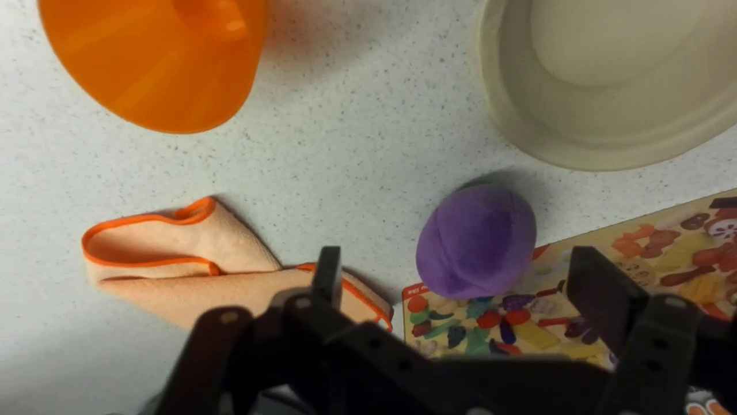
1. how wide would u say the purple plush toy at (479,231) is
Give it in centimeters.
6.8 cm
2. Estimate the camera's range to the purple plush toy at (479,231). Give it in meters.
0.247 m
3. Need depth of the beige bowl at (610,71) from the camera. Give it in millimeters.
234 mm
